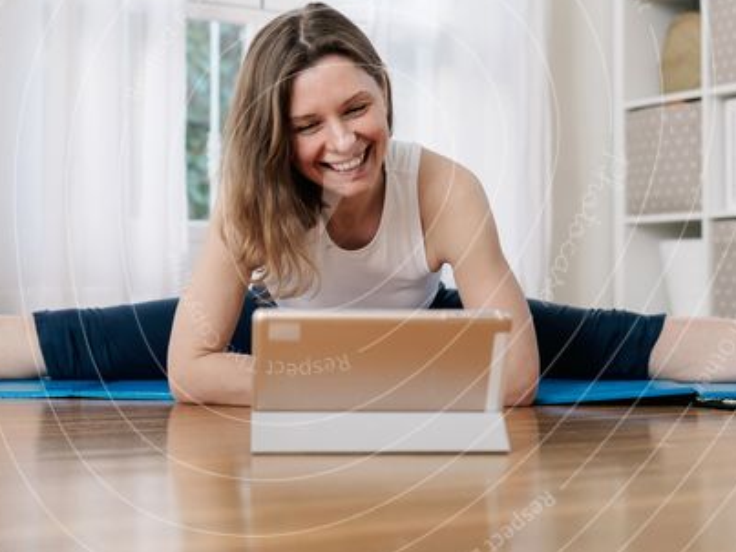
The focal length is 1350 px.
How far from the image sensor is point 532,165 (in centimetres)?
354

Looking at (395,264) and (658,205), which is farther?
(658,205)

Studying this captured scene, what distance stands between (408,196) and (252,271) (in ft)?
0.67

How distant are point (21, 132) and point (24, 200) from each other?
0.46 ft

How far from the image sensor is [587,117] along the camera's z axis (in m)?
3.73

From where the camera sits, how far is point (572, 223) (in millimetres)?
3759

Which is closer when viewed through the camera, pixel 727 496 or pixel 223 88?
pixel 727 496

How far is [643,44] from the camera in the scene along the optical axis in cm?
359

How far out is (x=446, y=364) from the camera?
3.58ft

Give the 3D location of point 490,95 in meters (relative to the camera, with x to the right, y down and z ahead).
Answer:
(0.31, -0.46, 3.46)

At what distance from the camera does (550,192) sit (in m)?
3.67

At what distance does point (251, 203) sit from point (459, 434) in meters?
0.44

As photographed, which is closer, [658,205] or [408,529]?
[408,529]

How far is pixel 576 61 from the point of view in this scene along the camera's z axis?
369 cm

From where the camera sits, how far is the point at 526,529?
0.74m

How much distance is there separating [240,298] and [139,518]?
700mm

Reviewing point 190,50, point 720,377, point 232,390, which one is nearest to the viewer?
point 232,390

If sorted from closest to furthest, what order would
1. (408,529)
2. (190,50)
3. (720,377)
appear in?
(408,529), (720,377), (190,50)

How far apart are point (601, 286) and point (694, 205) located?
426 millimetres

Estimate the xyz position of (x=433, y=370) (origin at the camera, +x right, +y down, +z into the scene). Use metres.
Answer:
(0.05, 0.08, 1.10)

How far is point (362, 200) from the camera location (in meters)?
1.56

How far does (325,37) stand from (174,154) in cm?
147

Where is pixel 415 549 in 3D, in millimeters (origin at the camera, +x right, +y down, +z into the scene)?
(24, 136, 681)
